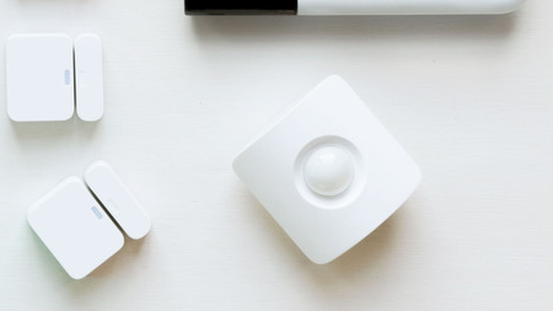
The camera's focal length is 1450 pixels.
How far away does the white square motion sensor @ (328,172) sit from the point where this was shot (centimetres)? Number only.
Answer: 62.5
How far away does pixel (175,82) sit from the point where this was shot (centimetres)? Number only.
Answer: 66.0
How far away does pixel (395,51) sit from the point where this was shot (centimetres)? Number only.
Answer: 66.2
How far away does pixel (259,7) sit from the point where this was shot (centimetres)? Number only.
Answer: 64.5
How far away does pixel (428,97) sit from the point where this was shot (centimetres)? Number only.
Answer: 66.1
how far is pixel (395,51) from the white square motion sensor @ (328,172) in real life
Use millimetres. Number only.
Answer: 73
